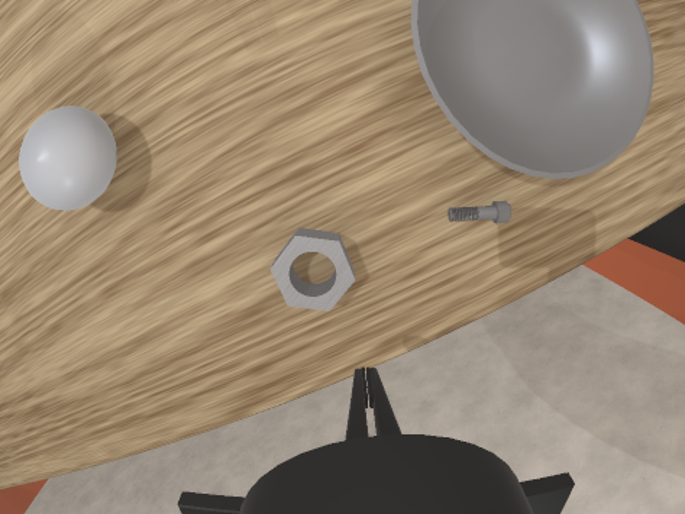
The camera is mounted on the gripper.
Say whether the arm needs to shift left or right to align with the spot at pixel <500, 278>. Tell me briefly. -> Right, that's it.
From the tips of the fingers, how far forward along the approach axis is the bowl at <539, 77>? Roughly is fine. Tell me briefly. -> 7 centimeters.
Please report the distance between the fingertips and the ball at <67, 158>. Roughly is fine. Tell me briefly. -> 17 centimeters.
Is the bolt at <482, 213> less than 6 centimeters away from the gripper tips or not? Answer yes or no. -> no
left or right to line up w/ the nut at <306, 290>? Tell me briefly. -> My answer: left.
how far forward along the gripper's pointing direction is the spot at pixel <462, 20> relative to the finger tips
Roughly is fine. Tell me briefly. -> 7 centimeters or so.
